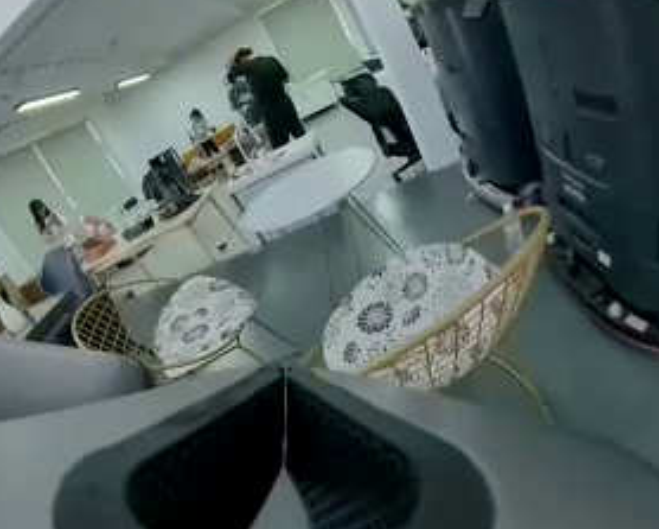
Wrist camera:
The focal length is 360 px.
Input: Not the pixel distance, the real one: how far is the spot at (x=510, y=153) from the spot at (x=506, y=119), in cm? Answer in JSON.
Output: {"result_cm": 14.4}
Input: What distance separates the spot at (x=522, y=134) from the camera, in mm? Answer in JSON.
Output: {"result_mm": 1263}
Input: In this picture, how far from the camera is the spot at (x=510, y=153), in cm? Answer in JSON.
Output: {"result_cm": 133.9}
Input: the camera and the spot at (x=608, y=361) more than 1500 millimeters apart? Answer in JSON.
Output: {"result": false}
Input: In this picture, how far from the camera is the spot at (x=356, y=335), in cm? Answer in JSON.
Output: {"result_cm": 82.2}
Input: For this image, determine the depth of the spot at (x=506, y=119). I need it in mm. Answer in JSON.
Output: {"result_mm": 1258}
